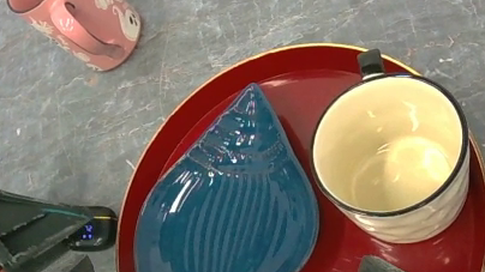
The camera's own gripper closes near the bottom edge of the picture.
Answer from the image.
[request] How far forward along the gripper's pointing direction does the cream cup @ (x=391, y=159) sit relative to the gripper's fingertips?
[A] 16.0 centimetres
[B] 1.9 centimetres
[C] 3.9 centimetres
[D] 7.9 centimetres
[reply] [A] 16.0 centimetres
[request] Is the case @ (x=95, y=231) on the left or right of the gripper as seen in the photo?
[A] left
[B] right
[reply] [A] left
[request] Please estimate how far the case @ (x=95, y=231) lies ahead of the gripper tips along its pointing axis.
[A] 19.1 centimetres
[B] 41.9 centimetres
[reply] [A] 19.1 centimetres
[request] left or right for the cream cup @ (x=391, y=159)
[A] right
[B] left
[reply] [A] right
